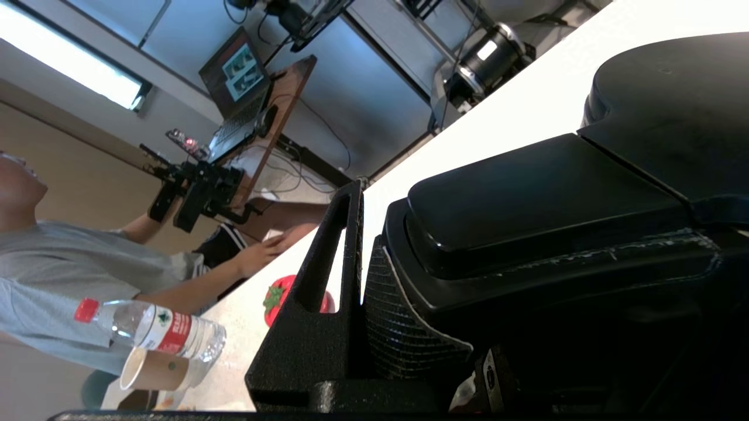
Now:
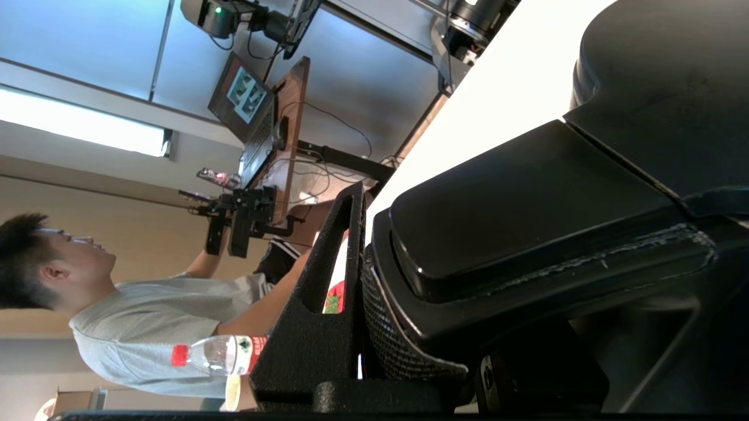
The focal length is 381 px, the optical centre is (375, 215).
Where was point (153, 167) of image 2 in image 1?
[117, 117]
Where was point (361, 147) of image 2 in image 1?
[341, 159]
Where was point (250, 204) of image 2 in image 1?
[212, 181]
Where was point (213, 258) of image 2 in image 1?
[154, 224]
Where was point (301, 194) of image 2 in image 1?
[264, 189]
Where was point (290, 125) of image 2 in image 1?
[278, 115]
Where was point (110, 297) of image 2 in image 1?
[26, 231]
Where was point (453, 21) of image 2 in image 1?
[460, 68]
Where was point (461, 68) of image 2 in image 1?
[454, 115]
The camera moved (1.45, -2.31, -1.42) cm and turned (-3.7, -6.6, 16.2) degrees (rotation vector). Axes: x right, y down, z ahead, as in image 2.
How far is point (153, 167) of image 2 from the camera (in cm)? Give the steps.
Same point in image 1: (117, 117)
Lens distortion: small
With the camera's turn undone = (117, 117) rotated by (3.7, 6.6, -16.2) degrees = (155, 165)
Shift in x = 155 - 153 = 2 px, too small to triangulate
Depth ≈ 360.0 cm
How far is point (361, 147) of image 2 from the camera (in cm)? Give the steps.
Same point in image 1: (341, 159)
Lens distortion: small
With the camera's turn undone = (341, 159) rotated by (3.7, 6.6, -16.2) degrees = (366, 140)
Shift in y = 140 - 147 = -7 px, too small to triangulate
Depth ≈ 203.9 cm
